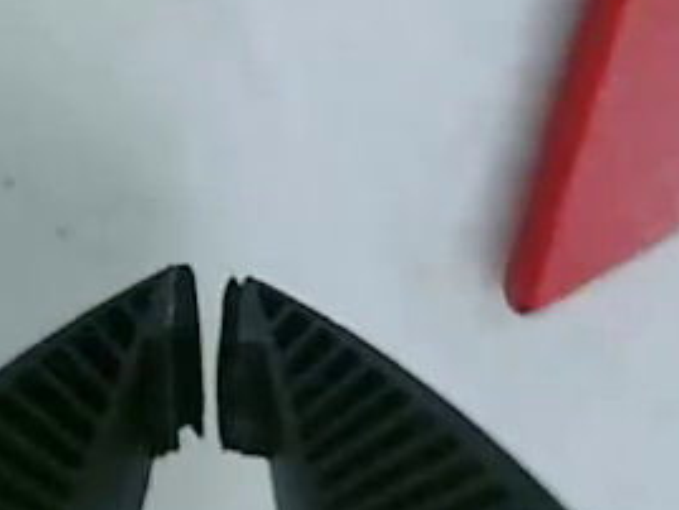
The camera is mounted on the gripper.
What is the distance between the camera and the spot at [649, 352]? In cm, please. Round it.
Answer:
15 centimeters
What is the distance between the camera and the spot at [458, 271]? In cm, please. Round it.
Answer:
15 centimeters
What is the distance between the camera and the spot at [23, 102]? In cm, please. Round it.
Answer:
13 centimeters
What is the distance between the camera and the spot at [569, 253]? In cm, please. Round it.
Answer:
14 centimeters
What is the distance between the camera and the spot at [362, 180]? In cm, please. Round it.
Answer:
14 centimeters
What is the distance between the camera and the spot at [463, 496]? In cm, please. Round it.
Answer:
10 centimeters
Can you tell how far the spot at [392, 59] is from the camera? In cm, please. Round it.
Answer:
14 centimeters
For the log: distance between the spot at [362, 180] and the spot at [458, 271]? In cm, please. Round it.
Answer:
2 centimeters
